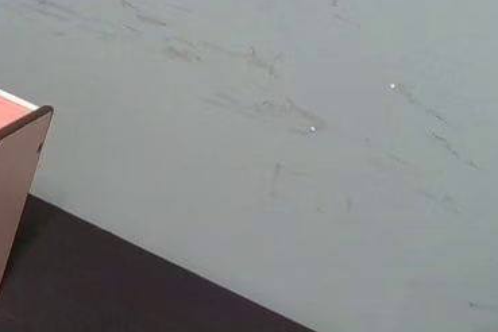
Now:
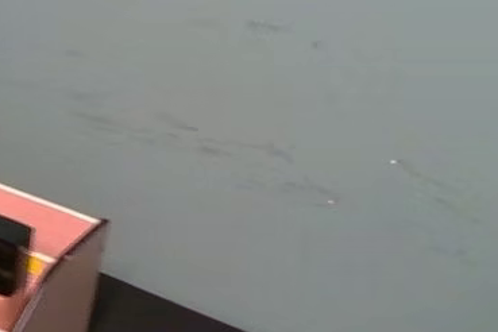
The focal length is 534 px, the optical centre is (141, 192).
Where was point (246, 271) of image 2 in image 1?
[202, 205]
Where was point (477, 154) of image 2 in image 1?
[490, 85]
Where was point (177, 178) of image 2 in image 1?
[133, 85]
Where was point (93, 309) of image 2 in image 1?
[17, 234]
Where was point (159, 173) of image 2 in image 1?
[113, 76]
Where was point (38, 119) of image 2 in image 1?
out of view
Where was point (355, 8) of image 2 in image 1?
out of view
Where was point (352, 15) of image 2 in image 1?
out of view
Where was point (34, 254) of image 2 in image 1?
out of view
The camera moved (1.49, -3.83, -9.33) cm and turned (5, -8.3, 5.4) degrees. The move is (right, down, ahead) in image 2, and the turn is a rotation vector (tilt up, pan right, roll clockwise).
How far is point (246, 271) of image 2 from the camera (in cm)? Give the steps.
In image 1: (202, 205)
Lens distortion: small
Without the rotation = (202, 205) rotated by (-5, 8.3, -5.4) degrees = (286, 243)
Shift in x = 286 - 246 = 40 px
Pixels from centre = 286 - 141 = 145 px
Depth = (focal length · move right - pixels from centre · move ahead) / shift = (534 · 1.49 - 145 · (-9.33)) / 40 = (795.66 - (-1352.85)) / 40 = 2148.51 / 40 = 53.7 cm
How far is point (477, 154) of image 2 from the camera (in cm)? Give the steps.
In image 1: (490, 85)
Lens distortion: small
Without the rotation = (490, 85) rotated by (-5, 8.3, -5.4) degrees = (594, 84)
Shift in x = 594 - 477 = 117 px
Pixels from centre = 594 - 141 = 453 px
Depth = (focal length · move right - pixels from centre · move ahead) / shift = (534 · 1.49 - 453 · (-9.33)) / 117 = (795.66 - (-4226.49)) / 117 = 5022.15 / 117 = 42.9 cm
